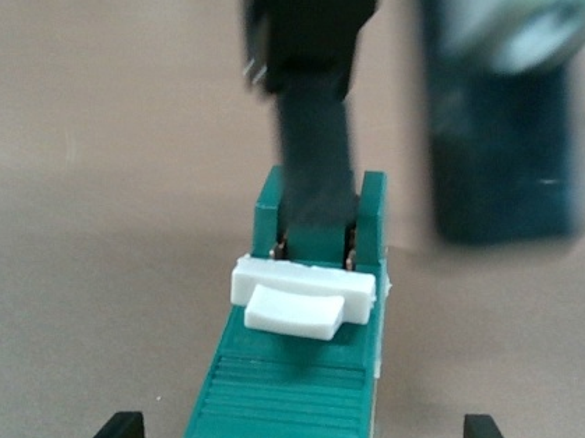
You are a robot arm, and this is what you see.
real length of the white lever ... 4.1 cm
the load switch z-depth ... 13.3 cm
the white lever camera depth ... 15.1 cm
